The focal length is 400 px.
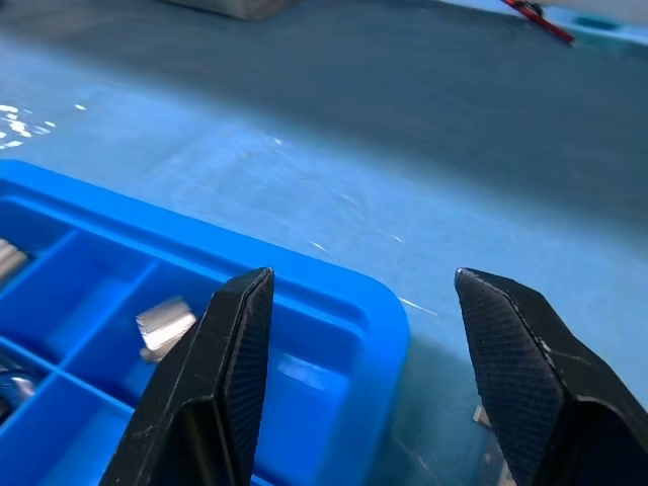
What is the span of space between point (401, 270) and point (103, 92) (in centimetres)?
30.8

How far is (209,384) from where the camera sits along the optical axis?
6.2cm

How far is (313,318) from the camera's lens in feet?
0.457

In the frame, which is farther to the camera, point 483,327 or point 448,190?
point 448,190

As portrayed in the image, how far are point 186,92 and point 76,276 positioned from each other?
0.700 ft

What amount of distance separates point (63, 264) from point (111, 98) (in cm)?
21.8

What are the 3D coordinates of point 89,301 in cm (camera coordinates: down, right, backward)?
(2.8, -10.7, -18.7)

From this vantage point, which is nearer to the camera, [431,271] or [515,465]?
[515,465]

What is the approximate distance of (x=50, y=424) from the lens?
5.40 inches

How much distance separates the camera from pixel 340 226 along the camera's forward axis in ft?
0.743

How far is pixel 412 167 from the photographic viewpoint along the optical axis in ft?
0.850

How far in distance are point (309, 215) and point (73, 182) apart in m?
0.120

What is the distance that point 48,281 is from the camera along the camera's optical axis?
174mm

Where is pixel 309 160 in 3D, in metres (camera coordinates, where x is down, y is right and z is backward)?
(-0.055, -0.005, -0.268)

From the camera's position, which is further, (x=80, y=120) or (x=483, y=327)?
(x=80, y=120)

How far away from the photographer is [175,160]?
0.275 metres

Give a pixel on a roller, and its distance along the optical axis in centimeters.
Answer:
[164,324], 15.6 centimeters

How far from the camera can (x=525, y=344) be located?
7.0 centimetres
